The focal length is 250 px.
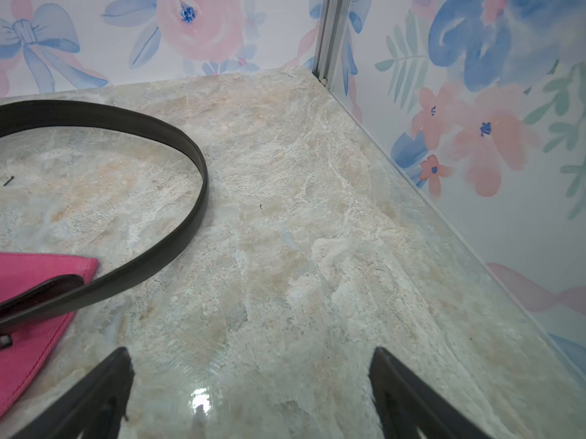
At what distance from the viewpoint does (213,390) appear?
0.528 feet

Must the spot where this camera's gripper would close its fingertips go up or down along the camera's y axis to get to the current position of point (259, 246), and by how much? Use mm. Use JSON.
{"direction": "up", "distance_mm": 27}

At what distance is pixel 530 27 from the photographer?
25.0cm

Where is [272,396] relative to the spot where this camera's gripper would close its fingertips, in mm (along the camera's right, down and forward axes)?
(0, 61, 73)

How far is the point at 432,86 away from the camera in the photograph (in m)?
0.34

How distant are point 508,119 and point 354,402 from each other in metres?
0.28

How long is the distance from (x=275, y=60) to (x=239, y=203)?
1.232ft

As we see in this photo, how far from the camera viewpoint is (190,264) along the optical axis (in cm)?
21.1

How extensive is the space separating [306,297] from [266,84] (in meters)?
0.39

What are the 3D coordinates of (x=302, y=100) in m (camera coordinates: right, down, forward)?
(0.012, -0.188, 0.425)

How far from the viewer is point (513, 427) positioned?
0.18 metres

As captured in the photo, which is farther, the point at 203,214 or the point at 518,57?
the point at 518,57

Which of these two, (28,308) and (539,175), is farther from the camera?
(539,175)

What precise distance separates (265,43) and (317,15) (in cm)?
10.8

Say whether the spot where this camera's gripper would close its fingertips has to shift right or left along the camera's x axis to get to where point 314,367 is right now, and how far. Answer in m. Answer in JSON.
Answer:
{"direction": "right", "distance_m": 0.029}

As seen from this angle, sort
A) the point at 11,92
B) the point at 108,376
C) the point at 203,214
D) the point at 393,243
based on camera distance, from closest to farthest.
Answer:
the point at 108,376
the point at 203,214
the point at 393,243
the point at 11,92

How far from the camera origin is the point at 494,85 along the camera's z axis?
281 mm

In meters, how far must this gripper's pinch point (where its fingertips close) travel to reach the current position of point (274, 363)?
0.10

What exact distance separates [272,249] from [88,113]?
0.33 meters

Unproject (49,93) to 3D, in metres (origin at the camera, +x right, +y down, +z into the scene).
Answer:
(-0.430, -0.209, 0.372)

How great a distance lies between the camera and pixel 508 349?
215 millimetres

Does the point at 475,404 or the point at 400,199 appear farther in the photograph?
the point at 400,199

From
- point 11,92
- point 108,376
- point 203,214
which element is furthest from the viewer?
point 11,92

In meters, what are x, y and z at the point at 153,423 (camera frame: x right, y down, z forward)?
(-0.089, 0.121, 0.144)

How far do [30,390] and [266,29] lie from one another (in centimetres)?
56.1

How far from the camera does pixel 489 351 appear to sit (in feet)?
0.69

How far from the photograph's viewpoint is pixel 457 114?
320mm
